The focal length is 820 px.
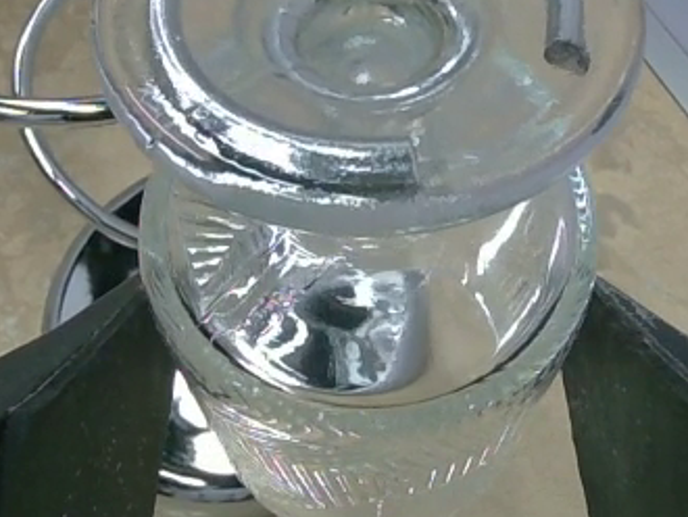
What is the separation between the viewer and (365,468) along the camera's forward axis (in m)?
0.125

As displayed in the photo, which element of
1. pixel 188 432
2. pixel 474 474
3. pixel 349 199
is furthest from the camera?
pixel 188 432

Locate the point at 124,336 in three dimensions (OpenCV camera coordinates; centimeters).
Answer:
(-3.1, 1.1, 11.9)

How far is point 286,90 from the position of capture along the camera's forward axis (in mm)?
90

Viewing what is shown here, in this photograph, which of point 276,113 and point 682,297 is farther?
point 682,297

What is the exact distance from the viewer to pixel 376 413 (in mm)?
110

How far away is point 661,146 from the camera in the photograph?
0.361 metres

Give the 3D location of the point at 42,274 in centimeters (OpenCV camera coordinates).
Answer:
(-12.2, 0.6, 33.9)

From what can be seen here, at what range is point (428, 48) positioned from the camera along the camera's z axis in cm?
9.3

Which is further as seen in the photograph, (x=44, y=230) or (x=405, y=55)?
(x=44, y=230)

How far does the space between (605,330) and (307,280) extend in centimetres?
4.3

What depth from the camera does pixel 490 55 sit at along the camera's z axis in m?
0.091

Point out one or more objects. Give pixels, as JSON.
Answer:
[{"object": "wine glass", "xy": [367, 199]}]

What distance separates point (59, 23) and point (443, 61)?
1.200ft

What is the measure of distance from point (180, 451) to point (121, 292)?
0.525ft

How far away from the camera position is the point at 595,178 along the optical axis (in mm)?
353

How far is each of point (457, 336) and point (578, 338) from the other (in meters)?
0.032

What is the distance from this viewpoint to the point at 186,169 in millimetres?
85
